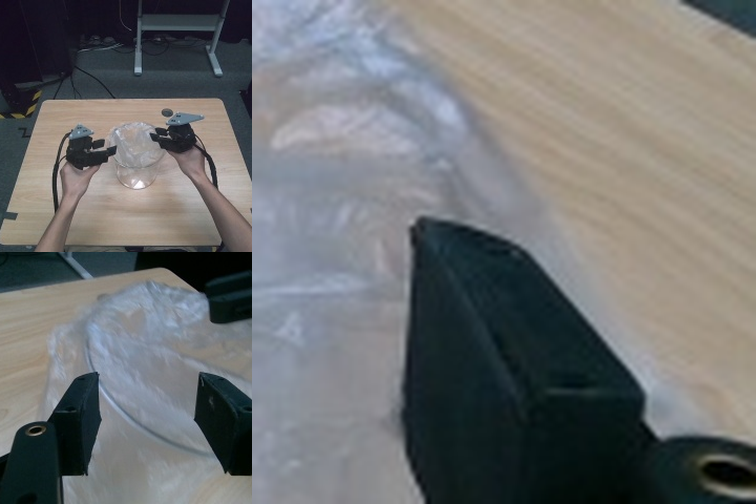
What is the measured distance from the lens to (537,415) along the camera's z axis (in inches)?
2.94

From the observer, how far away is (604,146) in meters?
0.386

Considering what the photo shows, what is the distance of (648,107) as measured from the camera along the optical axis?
40.4cm

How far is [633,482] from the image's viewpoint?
0.249 feet

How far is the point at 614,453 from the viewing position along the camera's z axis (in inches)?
3.02

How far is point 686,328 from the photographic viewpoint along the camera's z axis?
33.8 centimetres

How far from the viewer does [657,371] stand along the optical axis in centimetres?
32.6

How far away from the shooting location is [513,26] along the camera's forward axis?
0.421 meters
